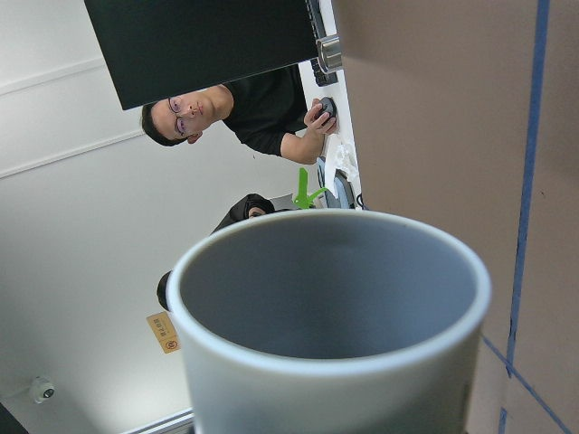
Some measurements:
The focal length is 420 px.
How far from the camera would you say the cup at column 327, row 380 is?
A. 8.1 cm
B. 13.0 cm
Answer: A
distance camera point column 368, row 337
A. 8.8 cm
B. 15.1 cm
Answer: B
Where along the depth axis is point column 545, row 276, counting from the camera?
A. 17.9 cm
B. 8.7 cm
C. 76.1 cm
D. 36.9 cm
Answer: D
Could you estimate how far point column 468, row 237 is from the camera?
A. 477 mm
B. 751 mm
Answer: A
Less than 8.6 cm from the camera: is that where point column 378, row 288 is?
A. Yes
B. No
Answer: B
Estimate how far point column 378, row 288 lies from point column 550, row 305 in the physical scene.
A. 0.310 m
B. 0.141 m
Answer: A
